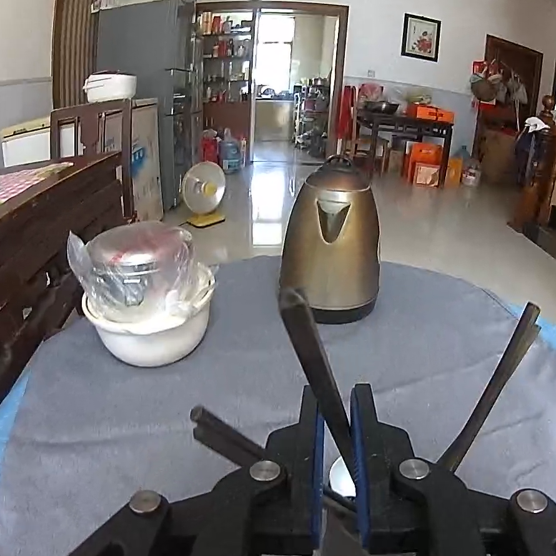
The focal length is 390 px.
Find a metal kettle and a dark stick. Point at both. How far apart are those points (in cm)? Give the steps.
Metal kettle: pixel (333, 228), depth ≈ 50.5 cm
Dark stick: pixel (527, 330), depth ≈ 17.7 cm
Offset in the image plane ≈ 14.5 cm
Depth offset = 50.5 − 17.7 = 32.8 cm
Total distance = √(offset in the image plane² + depth offset²) = √(14.5² + 32.8²) = 35.9 cm
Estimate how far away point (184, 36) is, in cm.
245.2
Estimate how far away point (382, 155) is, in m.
4.203
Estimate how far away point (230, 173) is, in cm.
382.0
